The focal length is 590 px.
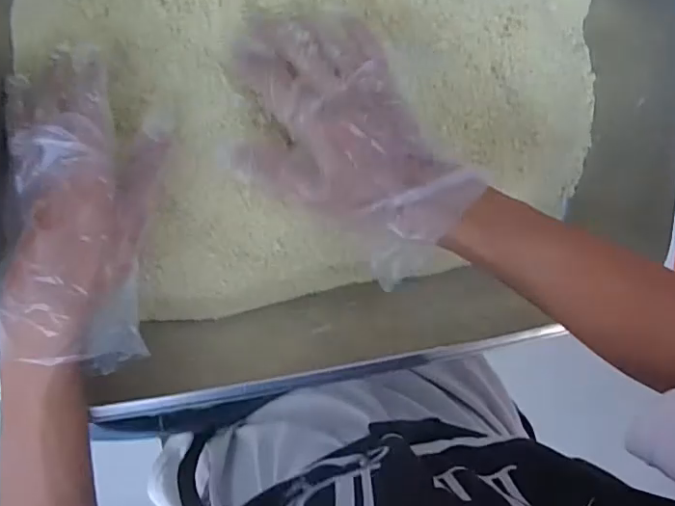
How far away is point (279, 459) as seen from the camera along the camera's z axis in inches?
17.51

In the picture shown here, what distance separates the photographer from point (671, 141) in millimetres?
423

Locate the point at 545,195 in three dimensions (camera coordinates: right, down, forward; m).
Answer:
(0.197, -0.056, 0.536)

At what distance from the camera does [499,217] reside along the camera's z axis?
369mm

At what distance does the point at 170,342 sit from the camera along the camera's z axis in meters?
0.40

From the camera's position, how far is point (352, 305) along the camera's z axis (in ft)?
1.45

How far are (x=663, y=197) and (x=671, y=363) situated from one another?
0.20 meters

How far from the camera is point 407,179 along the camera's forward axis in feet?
1.33

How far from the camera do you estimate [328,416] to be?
1.500 ft

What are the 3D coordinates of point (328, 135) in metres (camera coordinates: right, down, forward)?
(-0.006, -0.078, 0.385)

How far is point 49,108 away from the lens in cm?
33.3

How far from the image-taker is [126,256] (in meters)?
0.32

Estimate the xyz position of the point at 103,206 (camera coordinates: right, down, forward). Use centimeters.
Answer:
(-13.1, -2.7, 31.4)

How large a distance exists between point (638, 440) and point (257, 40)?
358 mm
